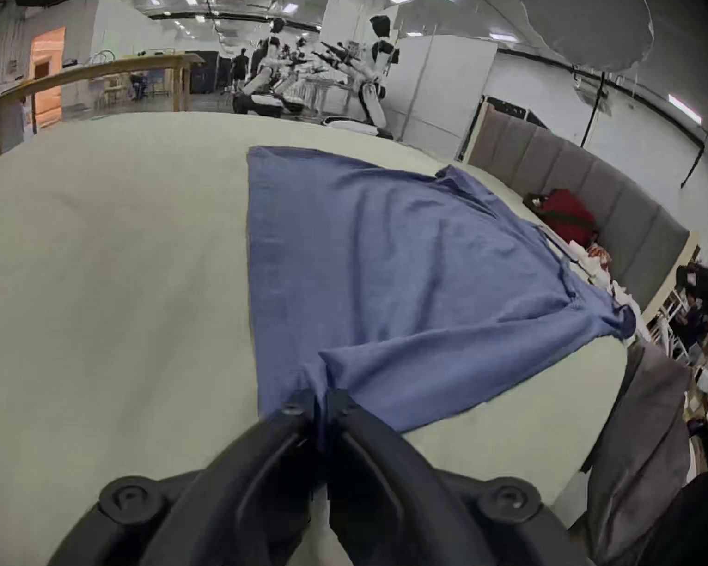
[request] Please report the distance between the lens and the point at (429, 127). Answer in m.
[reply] 2.80 m.
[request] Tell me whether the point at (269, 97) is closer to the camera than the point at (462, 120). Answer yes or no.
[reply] No.
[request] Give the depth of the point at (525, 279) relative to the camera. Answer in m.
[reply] 0.30 m.
